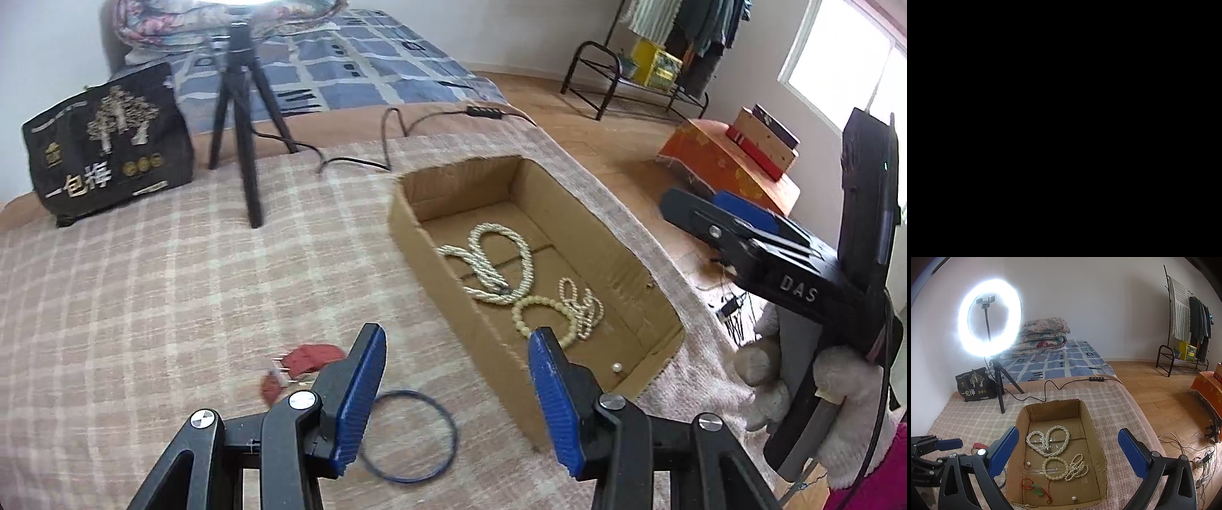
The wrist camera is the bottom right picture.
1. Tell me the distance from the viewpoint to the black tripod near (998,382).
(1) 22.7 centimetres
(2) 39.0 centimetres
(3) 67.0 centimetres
2
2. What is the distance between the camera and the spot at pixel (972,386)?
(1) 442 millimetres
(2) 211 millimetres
1
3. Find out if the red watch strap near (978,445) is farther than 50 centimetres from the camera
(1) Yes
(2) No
2
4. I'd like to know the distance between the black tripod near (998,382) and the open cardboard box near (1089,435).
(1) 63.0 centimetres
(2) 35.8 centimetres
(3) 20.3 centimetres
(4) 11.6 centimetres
2
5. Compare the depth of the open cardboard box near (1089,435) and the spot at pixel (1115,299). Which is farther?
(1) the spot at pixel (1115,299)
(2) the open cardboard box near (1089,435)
1
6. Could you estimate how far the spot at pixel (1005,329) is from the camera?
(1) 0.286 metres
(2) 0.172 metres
1
